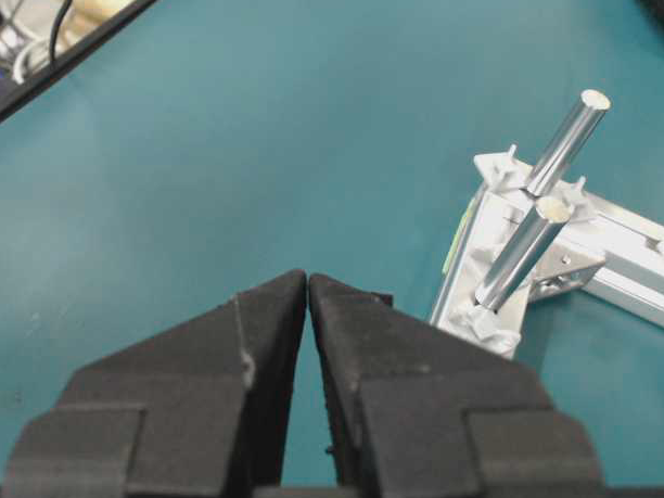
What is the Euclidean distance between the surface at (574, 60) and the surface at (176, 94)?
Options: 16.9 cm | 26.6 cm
26.6 cm

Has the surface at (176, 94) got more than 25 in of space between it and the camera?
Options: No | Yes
No

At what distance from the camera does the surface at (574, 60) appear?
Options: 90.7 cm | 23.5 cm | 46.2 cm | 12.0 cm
46.2 cm

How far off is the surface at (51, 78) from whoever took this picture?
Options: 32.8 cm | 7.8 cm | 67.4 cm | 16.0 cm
32.8 cm

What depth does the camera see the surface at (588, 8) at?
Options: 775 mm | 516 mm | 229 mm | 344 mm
516 mm

